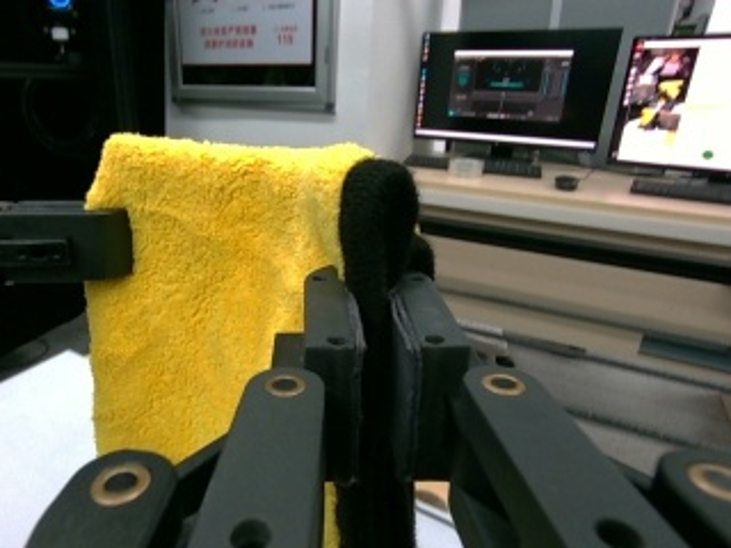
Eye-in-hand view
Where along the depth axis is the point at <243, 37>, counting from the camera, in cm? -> 153.7cm
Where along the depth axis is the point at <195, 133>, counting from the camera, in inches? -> 67.8in
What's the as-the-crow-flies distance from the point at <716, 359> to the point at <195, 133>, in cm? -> 170.1cm
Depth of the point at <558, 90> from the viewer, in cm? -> 165.2cm
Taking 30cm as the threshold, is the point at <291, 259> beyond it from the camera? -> nope
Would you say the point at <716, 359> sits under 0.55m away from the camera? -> nope
